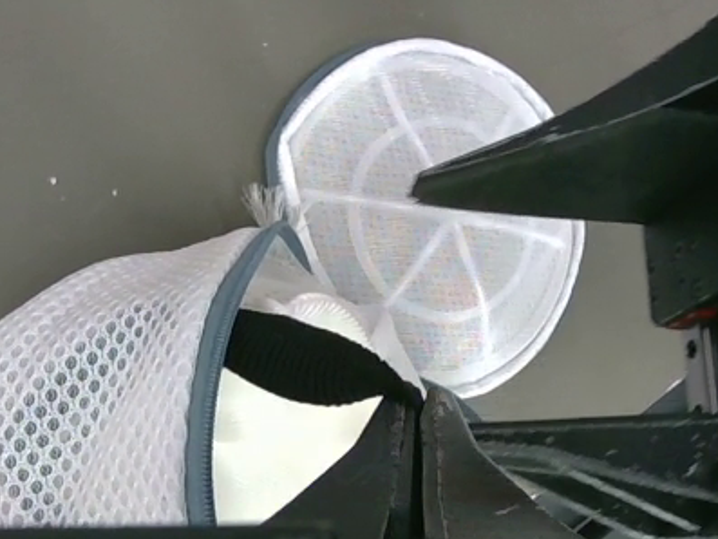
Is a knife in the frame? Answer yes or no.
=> no
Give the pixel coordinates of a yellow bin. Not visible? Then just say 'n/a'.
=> n/a
How far does the camera sit from the laundry bag seen at (62, 406)? Round it. Don't use digits. Not visible? Then just say 'n/a'.
=> seventeen centimetres
